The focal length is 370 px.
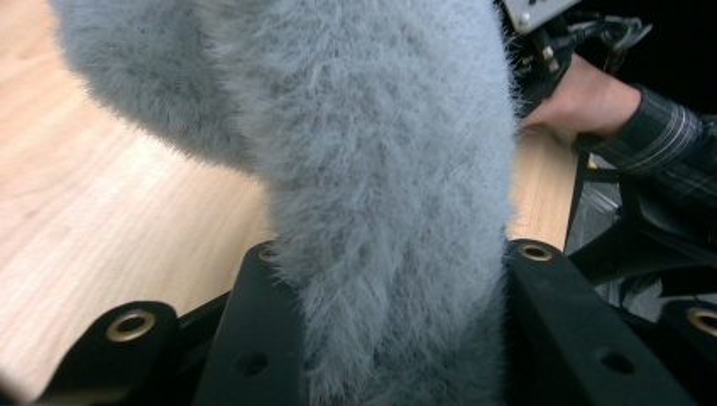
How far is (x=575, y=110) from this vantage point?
306 millimetres

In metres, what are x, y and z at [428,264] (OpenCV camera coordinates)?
(0.013, 0.011, 0.067)

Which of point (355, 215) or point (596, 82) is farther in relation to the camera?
point (596, 82)

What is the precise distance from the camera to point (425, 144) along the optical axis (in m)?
0.07

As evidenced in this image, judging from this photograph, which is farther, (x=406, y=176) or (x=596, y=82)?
(x=596, y=82)

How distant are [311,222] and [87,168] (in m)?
0.22

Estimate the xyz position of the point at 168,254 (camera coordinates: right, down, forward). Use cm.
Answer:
(-11.4, 3.1, 21.9)

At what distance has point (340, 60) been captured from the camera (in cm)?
6.3

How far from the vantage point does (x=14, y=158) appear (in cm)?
21.0

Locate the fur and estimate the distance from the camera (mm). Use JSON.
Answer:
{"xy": [381, 170], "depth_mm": 65}

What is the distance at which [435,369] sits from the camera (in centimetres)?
6.7

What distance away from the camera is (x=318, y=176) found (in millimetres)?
65

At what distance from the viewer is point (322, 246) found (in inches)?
2.61

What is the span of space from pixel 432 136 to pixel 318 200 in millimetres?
23

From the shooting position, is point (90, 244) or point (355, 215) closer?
point (355, 215)

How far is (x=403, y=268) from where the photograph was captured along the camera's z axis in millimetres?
67

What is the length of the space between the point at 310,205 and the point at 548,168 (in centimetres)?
36.3
